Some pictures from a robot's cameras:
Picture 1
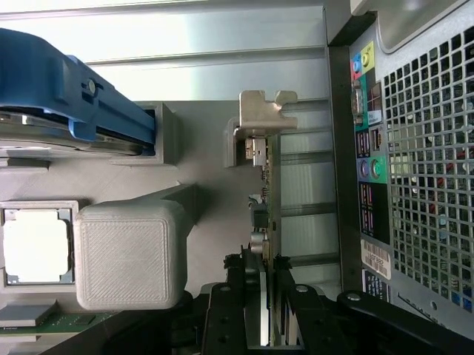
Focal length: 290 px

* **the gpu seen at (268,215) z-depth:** 15.1cm.
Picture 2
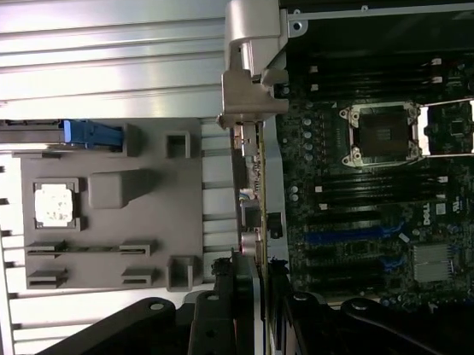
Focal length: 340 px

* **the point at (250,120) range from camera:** 14.1cm.
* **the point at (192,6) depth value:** 39.9cm.
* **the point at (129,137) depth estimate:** 37.5cm.
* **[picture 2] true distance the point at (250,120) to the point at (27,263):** 39.6cm.
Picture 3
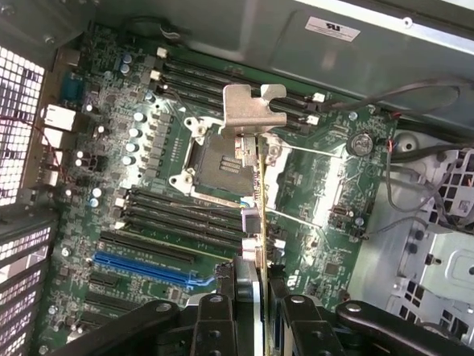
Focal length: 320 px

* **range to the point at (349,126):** 30.0cm.
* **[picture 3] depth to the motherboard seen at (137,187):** 29.4cm.
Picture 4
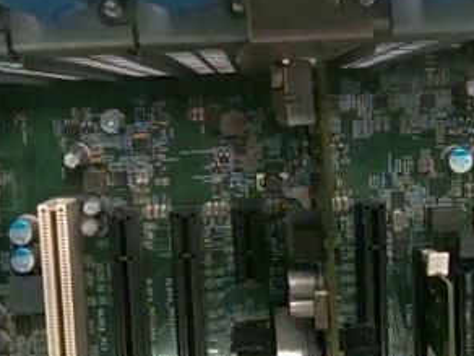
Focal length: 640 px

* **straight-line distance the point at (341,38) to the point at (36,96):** 13.9cm.
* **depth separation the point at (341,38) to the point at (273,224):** 11.3cm.
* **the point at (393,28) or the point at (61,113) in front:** The point at (393,28).
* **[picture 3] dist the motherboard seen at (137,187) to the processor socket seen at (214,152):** 7.8cm.
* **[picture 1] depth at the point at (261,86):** 21.9cm.
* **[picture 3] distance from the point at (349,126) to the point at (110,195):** 23.2cm.
